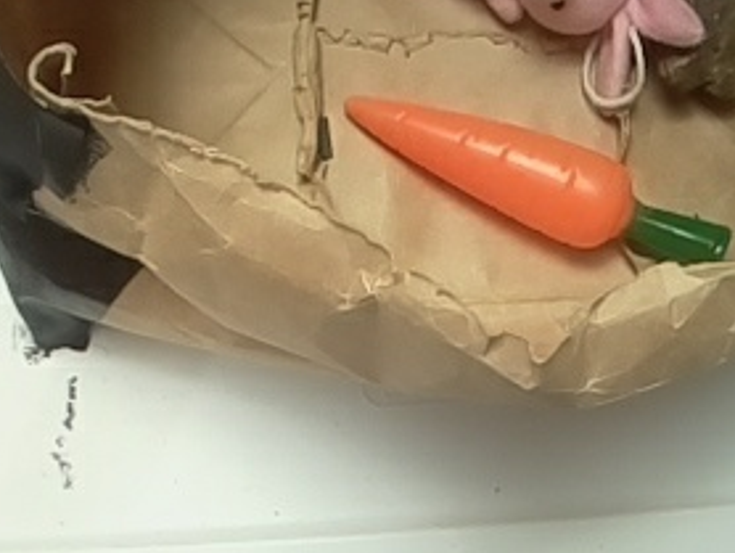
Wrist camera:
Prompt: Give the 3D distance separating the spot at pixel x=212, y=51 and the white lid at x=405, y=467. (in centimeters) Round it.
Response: about 15 cm

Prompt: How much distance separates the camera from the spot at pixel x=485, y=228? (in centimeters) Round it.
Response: about 29 cm

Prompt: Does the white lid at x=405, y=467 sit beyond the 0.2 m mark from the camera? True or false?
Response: true

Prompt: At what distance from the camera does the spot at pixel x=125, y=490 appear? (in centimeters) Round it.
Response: about 28 cm

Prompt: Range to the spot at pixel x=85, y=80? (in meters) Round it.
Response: about 0.30 m

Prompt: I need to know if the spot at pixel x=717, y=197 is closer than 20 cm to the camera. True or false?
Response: false

